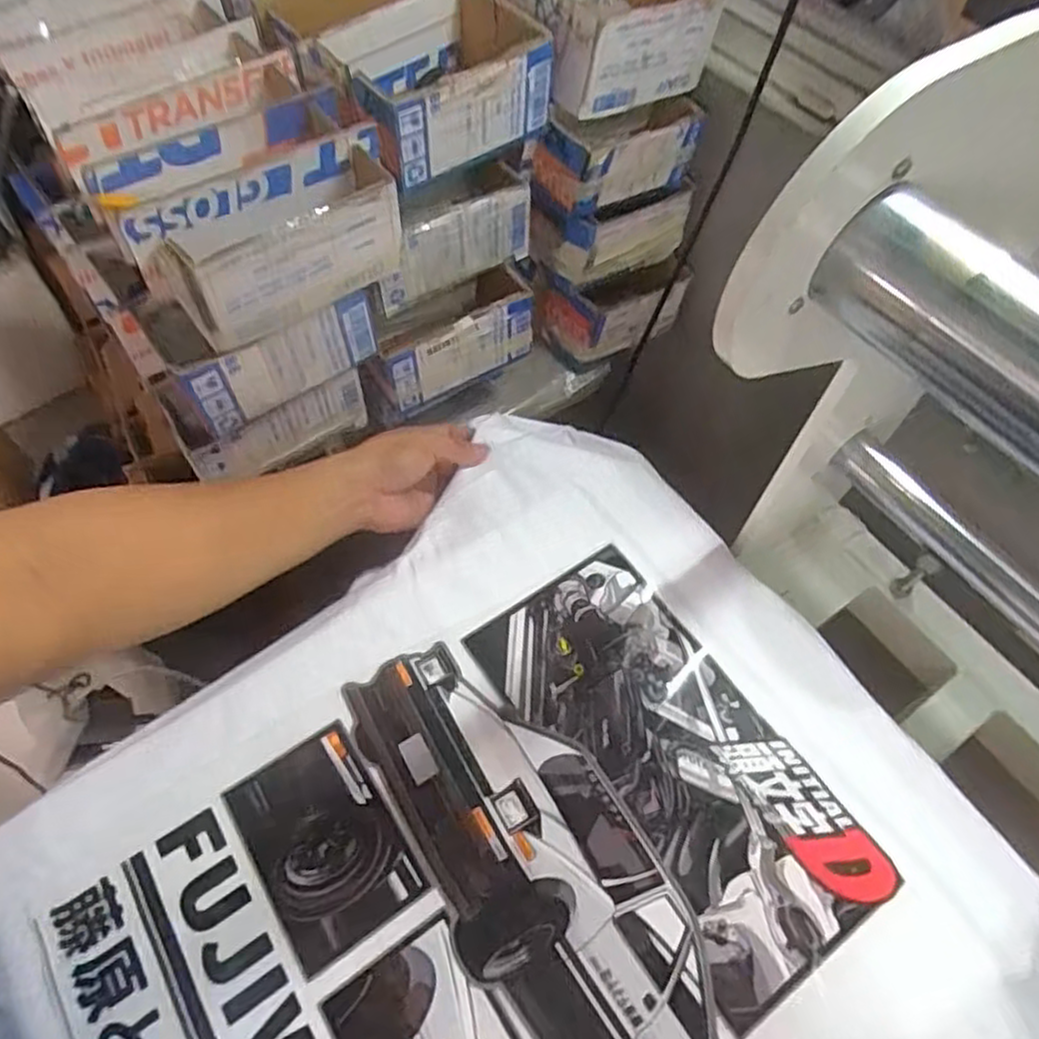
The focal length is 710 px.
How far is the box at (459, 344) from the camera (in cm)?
67.8
